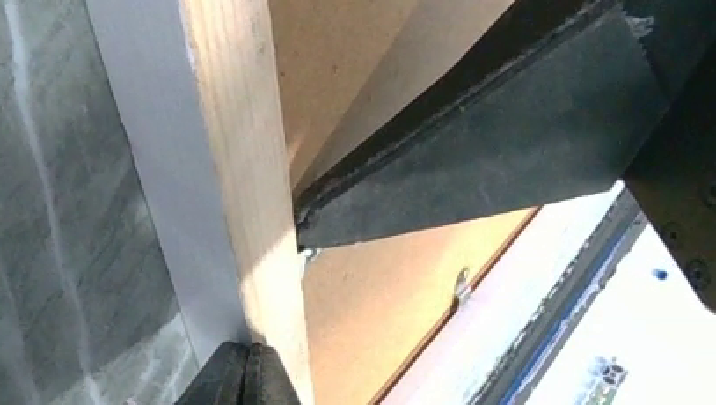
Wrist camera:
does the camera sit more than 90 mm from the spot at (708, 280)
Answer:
yep
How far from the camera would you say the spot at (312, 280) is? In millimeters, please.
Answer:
180 mm from the camera.
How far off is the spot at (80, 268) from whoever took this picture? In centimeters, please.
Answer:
The camera is 12.3 cm from the spot at (80, 268).
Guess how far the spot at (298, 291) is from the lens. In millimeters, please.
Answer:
The camera is 146 mm from the spot at (298, 291).
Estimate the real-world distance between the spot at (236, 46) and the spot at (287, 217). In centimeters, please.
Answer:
About 3.7 cm, straight-line.
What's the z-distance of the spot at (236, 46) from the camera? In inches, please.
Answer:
About 4.0 in.
